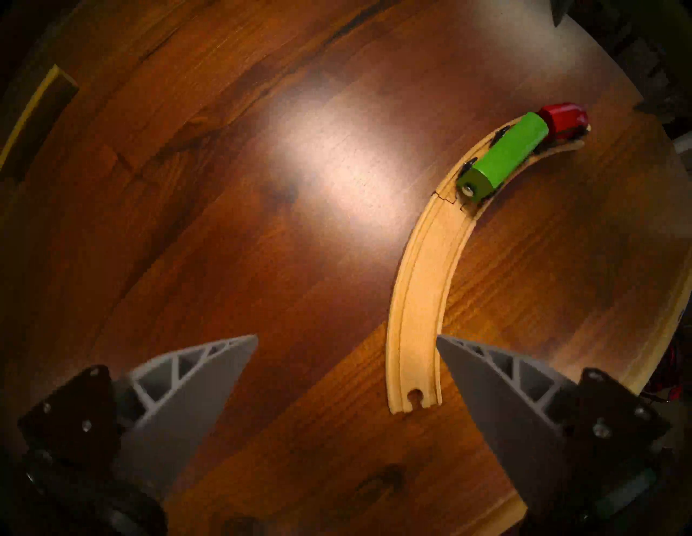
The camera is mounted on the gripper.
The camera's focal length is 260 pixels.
Input: quick q: the surface at 551,435 farther from cam than the track at 419,300? Write 1 for yes and 0 for no.
Output: 0
Input: Give the depth of the surface at 306,526 relative to the camera.
Output: 0.196 m.
Input: Let me check the distance from the track at 419,300 to the red car at 563,118.
Output: 0.186 m.
Input: How far do you reckon the green car at 505,156 is from the surface at 198,417?
Output: 0.228 m.
Input: How far does the surface at 306,526 sit from the surface at 374,126?
Output: 0.354 m.
Input: the depth at the red car at 563,118?
Output: 0.172 m.
Input: From the camera, how far is the green car at 505,156?
Output: 0.174 m.
Input: How big is the depth gap between the surface at 374,126 and the surface at 198,417?
Output: 0.135 m.
